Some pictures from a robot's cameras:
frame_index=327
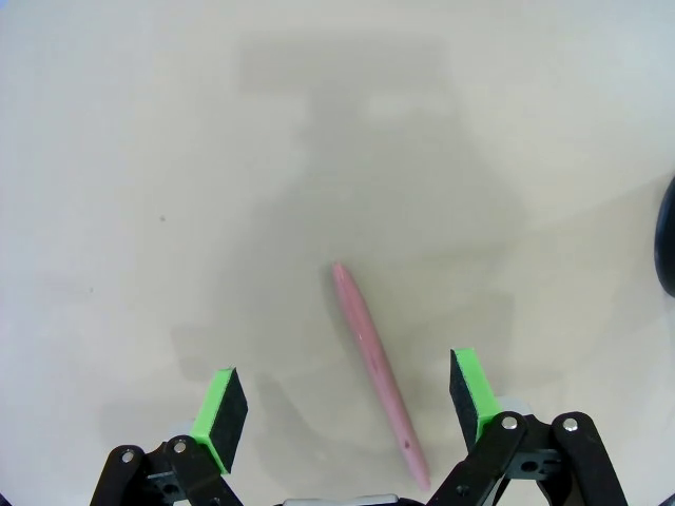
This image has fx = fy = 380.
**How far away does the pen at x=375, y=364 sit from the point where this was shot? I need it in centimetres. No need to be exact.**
Its depth is about 17 centimeters.

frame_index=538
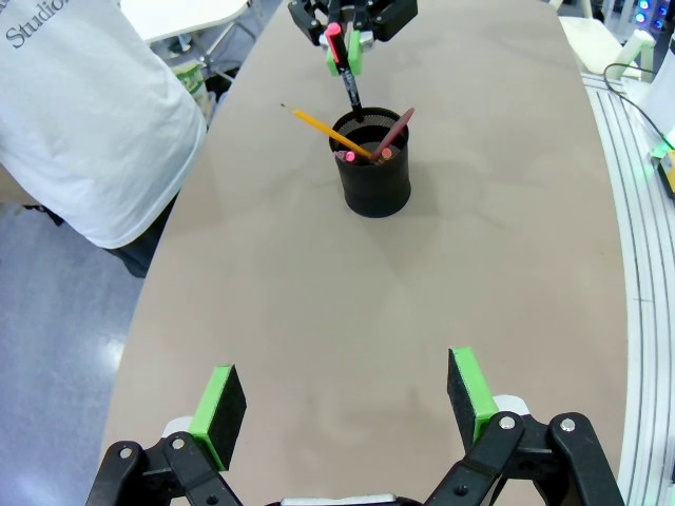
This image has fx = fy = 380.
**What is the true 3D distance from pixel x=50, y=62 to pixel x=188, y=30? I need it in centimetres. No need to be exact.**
Close to 55 centimeters.

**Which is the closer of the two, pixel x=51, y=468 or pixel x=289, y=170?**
Pixel x=289, y=170 is closest.

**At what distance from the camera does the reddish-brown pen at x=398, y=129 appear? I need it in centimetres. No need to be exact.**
35 centimeters.

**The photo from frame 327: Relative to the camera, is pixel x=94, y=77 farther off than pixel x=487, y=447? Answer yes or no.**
yes

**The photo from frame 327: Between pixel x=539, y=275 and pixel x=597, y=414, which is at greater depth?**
pixel x=597, y=414

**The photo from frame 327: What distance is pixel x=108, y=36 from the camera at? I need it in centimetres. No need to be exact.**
Pixel x=108, y=36 sits about 12 centimeters away.

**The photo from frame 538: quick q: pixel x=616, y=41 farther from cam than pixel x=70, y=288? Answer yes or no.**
no

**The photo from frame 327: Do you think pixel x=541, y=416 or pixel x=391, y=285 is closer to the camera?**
That would be pixel x=391, y=285.

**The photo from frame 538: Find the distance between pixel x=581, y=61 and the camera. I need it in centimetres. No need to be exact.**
77 centimeters from the camera.

